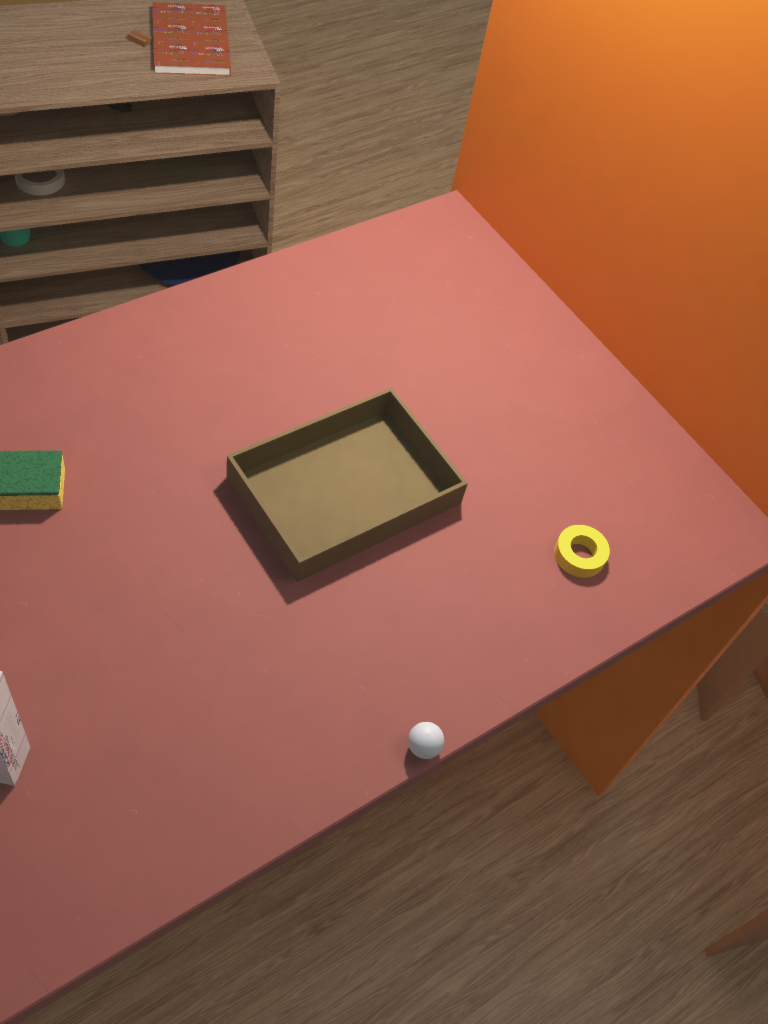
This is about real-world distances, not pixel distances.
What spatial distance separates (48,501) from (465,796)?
1.082 meters

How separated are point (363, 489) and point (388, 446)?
0.074 metres

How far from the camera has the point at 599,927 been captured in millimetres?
1867

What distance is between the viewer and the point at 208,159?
2.271 m

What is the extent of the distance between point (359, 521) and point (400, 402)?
0.535 feet

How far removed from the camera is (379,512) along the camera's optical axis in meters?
1.253

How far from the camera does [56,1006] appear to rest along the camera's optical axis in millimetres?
1690

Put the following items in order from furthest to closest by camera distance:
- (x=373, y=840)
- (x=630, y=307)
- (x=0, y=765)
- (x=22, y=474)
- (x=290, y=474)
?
1. (x=373, y=840)
2. (x=630, y=307)
3. (x=290, y=474)
4. (x=22, y=474)
5. (x=0, y=765)

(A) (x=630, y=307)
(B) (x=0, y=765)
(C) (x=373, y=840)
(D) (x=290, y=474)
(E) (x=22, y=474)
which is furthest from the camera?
(C) (x=373, y=840)

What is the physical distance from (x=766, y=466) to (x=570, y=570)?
281mm

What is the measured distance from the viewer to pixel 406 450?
1310 mm

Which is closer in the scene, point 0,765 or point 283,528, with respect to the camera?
point 0,765

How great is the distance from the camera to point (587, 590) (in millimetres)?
1232

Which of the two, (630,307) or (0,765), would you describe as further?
(630,307)

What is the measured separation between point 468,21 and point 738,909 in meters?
2.759

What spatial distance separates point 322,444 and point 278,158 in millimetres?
1863

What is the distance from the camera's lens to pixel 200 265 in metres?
2.452

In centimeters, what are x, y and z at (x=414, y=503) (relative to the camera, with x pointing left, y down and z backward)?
(-3.6, -1.0, -126.7)

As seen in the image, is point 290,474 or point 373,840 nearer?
point 290,474

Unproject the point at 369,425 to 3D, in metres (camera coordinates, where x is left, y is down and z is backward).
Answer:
(0.018, -0.107, -1.325)

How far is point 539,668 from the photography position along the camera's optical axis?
1167mm

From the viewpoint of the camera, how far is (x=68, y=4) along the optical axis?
6.816 feet

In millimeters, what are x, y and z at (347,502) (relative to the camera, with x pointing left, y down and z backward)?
(43, -11, -1255)
